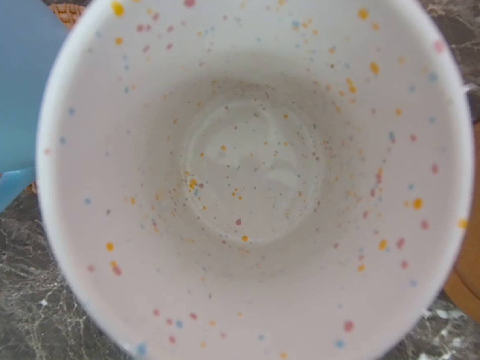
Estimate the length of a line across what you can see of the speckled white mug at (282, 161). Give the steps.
Physical span ~ 8.9 cm
Edge pixels: (37, 161), (472, 161)
Span in the image = 472 - 37 = 435 px
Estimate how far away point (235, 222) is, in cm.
13.8
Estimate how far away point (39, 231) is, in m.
0.165
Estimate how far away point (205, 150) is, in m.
0.138
